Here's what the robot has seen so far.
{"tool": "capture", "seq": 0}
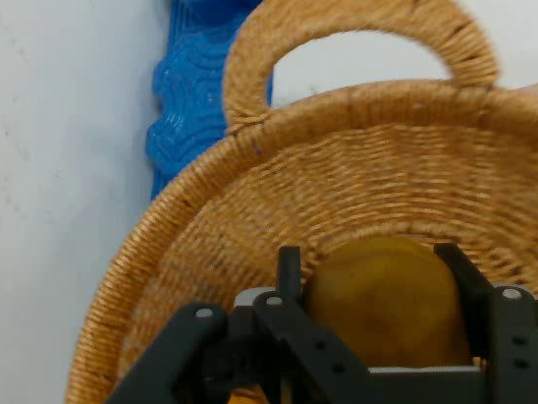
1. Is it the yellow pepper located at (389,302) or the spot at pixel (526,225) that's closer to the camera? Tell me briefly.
Going with the yellow pepper located at (389,302).
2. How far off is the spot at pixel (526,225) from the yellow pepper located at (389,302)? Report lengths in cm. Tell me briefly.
About 13.1 cm apart.
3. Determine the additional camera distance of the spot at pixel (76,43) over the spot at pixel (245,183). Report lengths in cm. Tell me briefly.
by 14.4 cm
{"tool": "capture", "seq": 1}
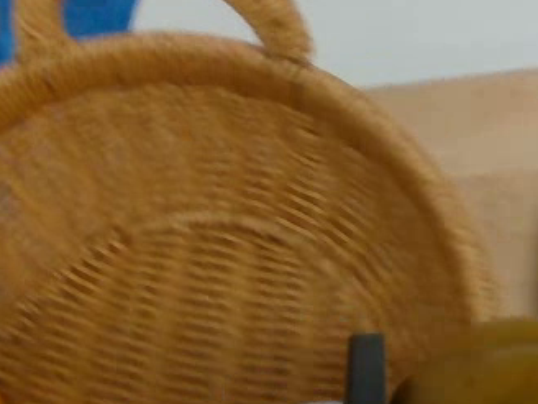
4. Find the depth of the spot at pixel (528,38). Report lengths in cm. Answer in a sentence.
That's 39.4 cm.
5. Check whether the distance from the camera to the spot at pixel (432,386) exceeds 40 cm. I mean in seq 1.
no
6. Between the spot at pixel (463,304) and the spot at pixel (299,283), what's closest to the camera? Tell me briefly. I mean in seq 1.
The spot at pixel (463,304), I think.
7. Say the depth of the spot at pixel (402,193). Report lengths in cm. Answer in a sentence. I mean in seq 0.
It's roughly 28.2 cm from the lens.
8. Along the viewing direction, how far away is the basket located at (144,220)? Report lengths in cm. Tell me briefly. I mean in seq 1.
Close to 39.9 cm.
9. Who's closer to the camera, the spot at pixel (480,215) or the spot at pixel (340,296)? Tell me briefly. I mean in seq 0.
Looks like the spot at pixel (340,296).
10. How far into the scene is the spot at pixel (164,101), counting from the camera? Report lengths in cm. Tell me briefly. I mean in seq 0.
Somewhere near 46.1 cm.
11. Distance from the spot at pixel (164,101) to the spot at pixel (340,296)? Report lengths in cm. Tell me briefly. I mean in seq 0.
Straight line: 33.4 cm.
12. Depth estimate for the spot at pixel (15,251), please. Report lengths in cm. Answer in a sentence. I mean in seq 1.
The depth is 40.1 cm.
